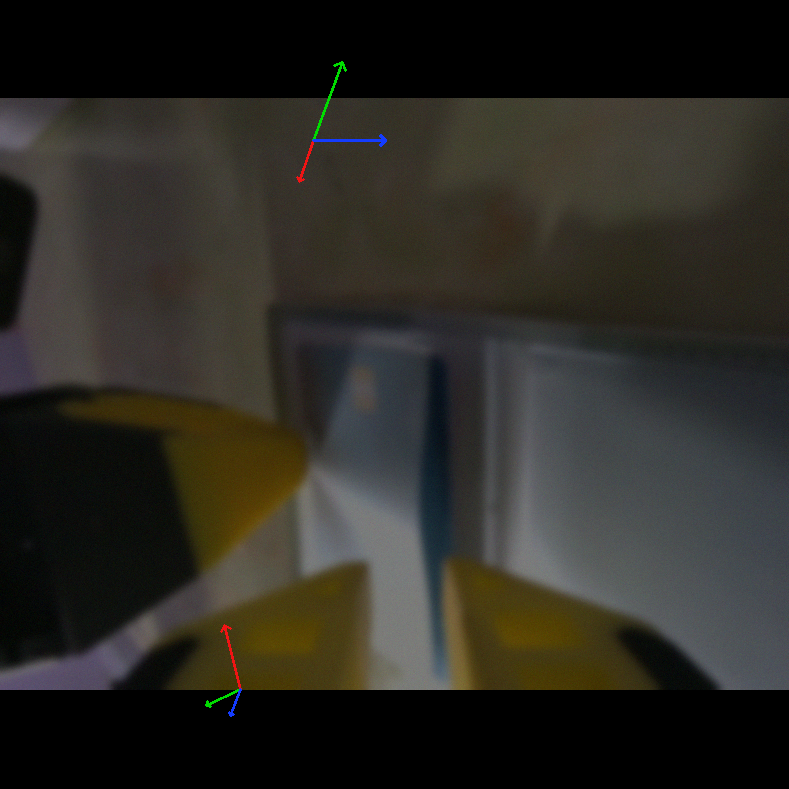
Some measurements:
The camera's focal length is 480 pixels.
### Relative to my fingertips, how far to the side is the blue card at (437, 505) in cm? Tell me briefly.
Best guess: 0.7 centimetres to the right.

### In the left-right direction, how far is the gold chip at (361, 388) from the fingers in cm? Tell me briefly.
Should be 1.1 centimetres to the left.

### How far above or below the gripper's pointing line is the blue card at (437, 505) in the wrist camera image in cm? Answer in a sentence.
Go 0.1 centimetres up.

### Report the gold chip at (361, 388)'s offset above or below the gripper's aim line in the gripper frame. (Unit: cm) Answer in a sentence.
It's 2.2 centimetres up.

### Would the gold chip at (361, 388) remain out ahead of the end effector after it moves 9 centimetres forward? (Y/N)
N

